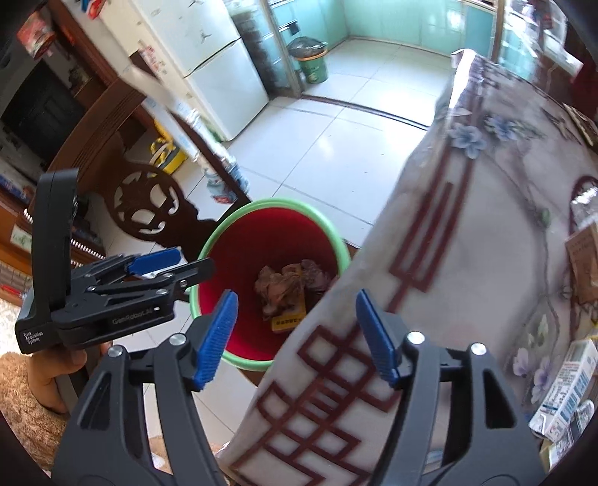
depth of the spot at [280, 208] 0.342 m
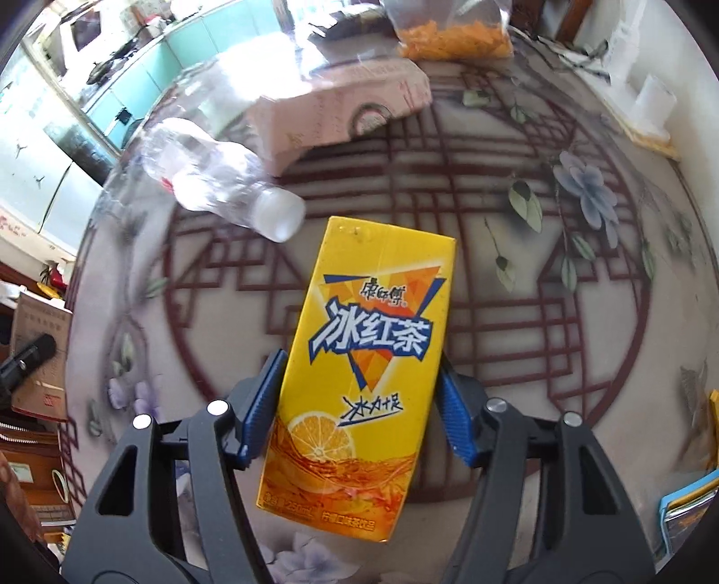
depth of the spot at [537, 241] 0.156 m
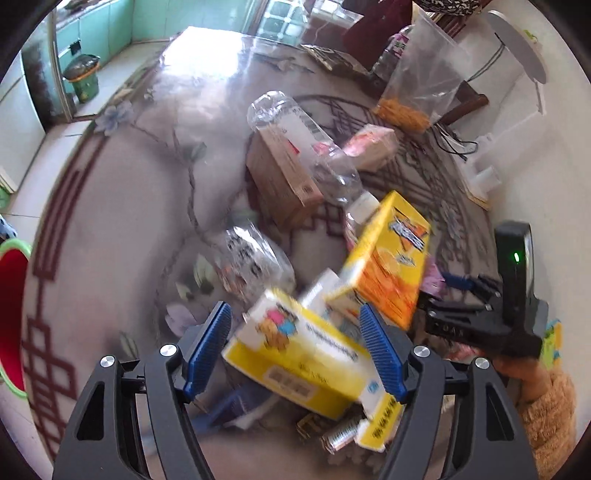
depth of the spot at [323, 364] 0.139 m
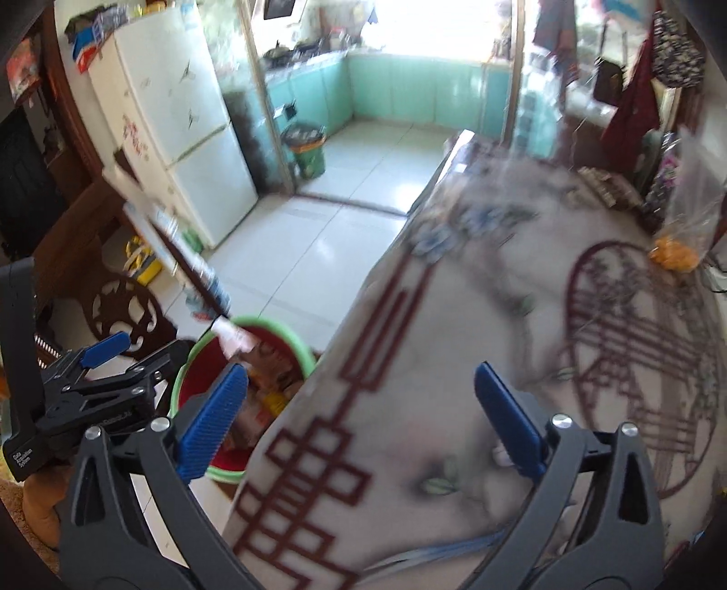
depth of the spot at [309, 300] 1.242 m
